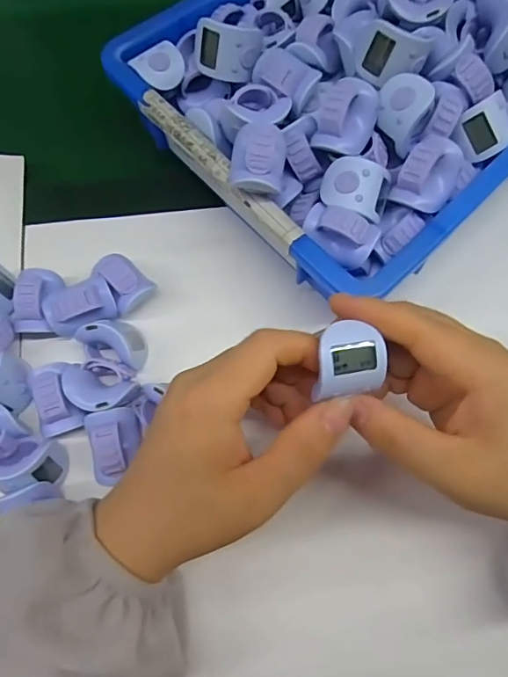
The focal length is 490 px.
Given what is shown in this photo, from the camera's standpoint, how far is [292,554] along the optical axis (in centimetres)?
27.9

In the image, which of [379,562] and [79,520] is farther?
[379,562]

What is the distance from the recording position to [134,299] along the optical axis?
304 mm

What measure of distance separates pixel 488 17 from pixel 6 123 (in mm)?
1503

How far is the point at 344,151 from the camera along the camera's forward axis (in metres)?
0.276

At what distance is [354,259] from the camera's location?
0.900 ft

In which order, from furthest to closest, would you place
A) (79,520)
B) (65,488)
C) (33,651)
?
1. (65,488)
2. (79,520)
3. (33,651)

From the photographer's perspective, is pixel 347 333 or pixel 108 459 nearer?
pixel 347 333

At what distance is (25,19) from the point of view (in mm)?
1267

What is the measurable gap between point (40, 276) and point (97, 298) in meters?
0.041

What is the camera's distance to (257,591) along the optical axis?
10.70 inches

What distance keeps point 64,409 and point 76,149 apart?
58.18 inches

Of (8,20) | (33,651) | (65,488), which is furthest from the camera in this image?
(8,20)

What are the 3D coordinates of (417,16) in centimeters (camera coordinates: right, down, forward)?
(9.7, -19.0, 28.8)

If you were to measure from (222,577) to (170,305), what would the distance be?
169mm

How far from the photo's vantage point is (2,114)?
140.9 cm

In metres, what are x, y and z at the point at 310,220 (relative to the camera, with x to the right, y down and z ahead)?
(0.032, -0.067, 0.276)

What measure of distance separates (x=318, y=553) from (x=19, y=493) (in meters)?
0.168

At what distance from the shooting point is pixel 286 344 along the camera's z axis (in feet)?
0.697

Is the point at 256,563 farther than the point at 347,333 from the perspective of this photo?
Yes

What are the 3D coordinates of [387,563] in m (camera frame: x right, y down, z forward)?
(0.075, 0.127, 0.277)

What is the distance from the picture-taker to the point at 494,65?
29.9 cm

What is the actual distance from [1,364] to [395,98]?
271 millimetres
